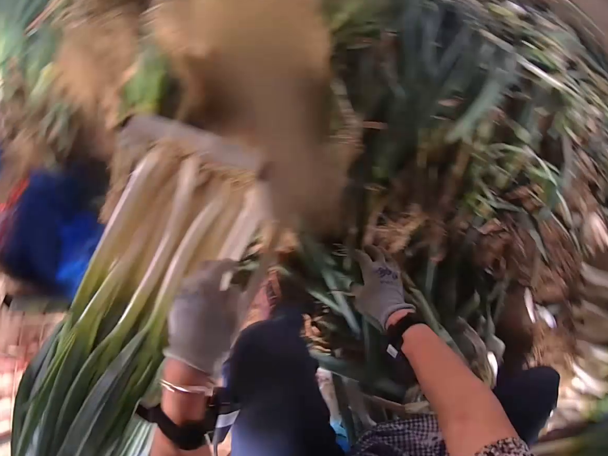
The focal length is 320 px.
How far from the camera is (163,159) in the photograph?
0.543 m

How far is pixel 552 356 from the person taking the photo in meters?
0.758

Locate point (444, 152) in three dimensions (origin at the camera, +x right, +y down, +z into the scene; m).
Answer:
(0.360, -0.193, 0.748)

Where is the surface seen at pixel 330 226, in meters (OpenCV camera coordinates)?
(0.057, -0.003, 0.689)

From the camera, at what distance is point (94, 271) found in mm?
475

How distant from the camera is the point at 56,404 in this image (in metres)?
0.336

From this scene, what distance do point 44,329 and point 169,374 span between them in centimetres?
63.4

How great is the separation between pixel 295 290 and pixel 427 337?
0.419 meters

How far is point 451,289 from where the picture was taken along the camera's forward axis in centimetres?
72.7

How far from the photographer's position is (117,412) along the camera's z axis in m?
0.373

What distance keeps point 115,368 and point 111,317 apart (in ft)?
0.409

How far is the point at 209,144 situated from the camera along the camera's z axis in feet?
1.762

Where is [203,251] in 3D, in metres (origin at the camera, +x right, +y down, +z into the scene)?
(-0.174, 0.040, 0.535)

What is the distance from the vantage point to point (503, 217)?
830 millimetres

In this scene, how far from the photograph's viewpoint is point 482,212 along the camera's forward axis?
0.783 m
